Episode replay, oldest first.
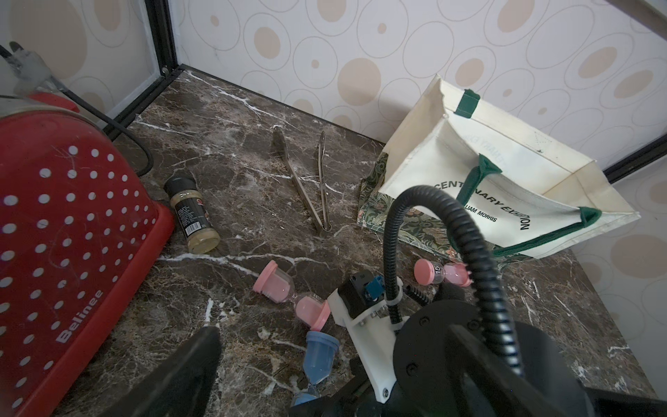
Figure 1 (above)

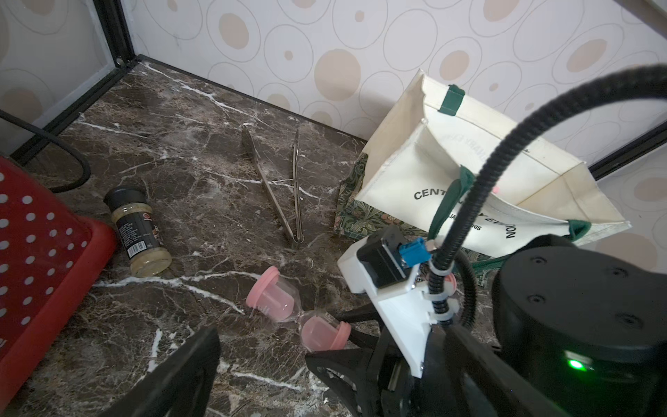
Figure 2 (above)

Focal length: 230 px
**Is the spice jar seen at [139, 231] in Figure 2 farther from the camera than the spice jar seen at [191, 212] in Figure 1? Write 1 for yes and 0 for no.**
0

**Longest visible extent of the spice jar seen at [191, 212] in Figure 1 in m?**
~0.113 meters.

